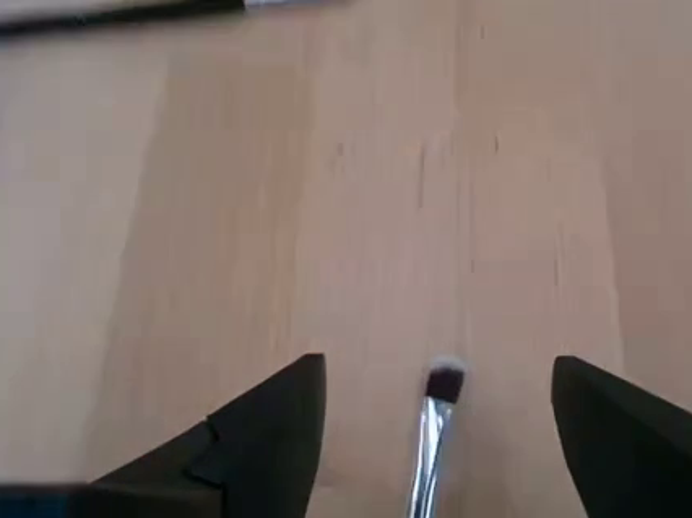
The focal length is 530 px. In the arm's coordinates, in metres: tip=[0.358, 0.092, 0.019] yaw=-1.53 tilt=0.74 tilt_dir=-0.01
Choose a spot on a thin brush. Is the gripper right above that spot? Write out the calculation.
Thin brush: at (431, 448)
Spot straight below the gripper: (429, 403)
Error right in the picture ≈ 0.000 m
Error up in the picture ≈ -0.011 m
Picture right, in the arm's axes = (cos(yaw), sin(yaw)) = (cos(-1.53), sin(-1.53)) = (0.041, -0.999)
Picture up, in the arm's axes = (-sin(yaw), cos(yaw)) = (0.999, 0.041)
Move = error right × picture right + error up × picture up = 0.000 × (0.041, -0.999) + (-0.011) × (0.999, 0.041) = (-0.011, 0.000) m
Goal = tip + move = (0.358, 0.092) + (-0.011, 0.000) = (0.347, 0.092) m
Length of the move = √((-0.011)² + 0.000²) = 0.011 m
Lined up (within 0.02 m)? 0.011 < 0.02, so yes
